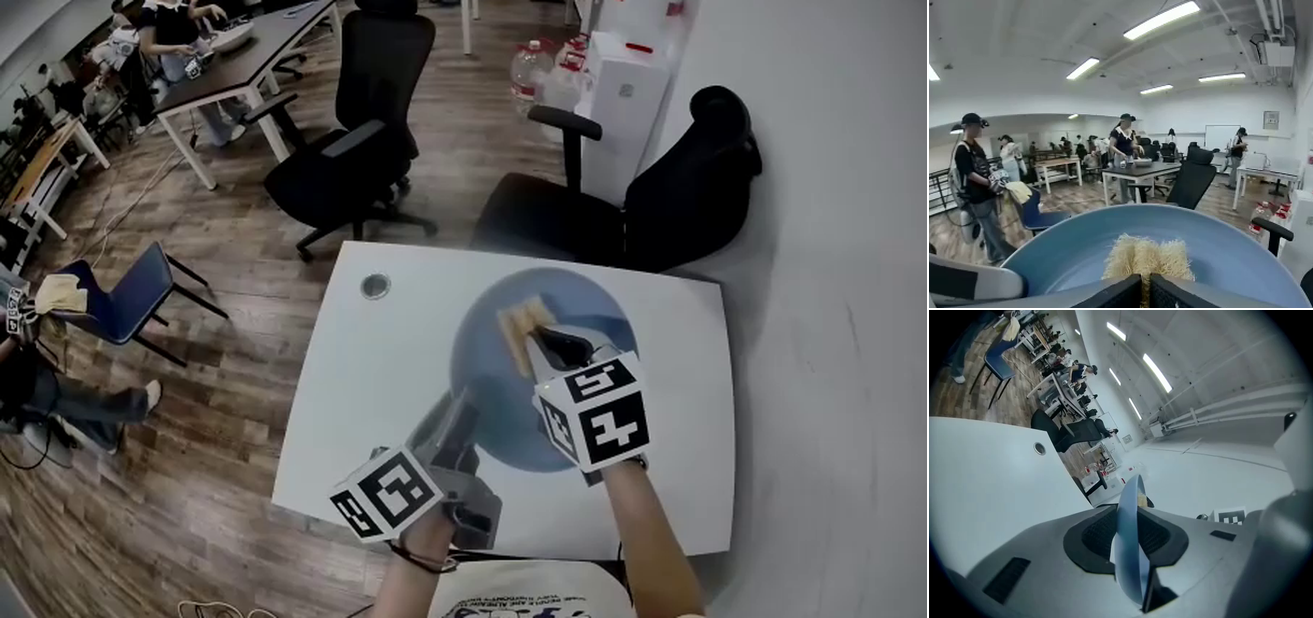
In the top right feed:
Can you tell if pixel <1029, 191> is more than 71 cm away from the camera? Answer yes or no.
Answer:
Yes
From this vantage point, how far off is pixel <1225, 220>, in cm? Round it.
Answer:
199 cm
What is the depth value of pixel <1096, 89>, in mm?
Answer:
5665 mm
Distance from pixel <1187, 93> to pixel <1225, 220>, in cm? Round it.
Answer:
487 cm
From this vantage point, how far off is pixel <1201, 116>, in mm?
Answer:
5284 mm
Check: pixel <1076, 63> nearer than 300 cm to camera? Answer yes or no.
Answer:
No
